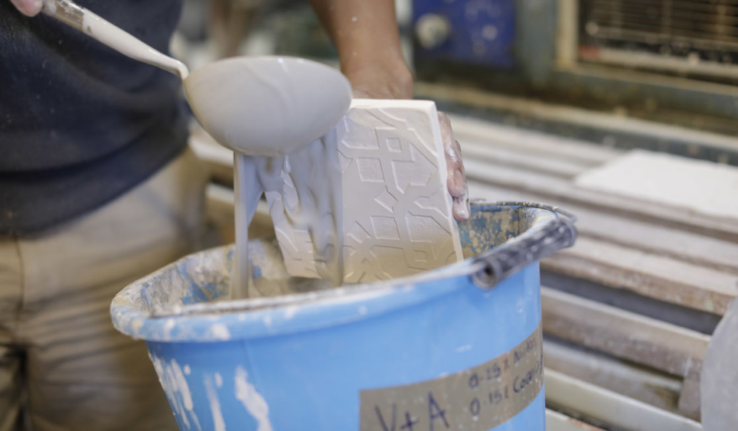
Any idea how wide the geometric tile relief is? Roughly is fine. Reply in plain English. My estimate is 5 inches.
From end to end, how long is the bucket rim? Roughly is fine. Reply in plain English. It's about 11 inches long.
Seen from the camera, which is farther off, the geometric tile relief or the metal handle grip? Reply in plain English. The geometric tile relief is deeper.
